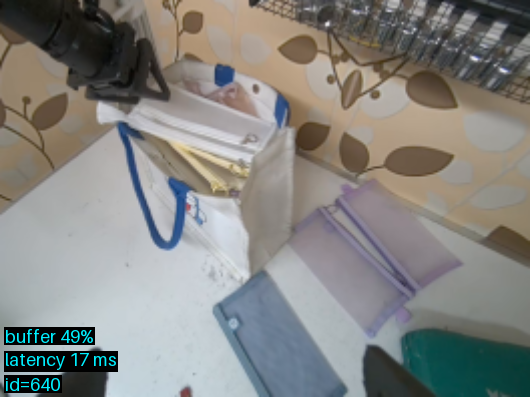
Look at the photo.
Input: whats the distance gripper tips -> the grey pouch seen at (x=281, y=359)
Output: Approximately 37.8cm
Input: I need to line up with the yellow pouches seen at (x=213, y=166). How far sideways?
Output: Left by 2.6cm
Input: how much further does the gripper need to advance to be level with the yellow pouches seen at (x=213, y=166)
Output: Approximately 30.6cm
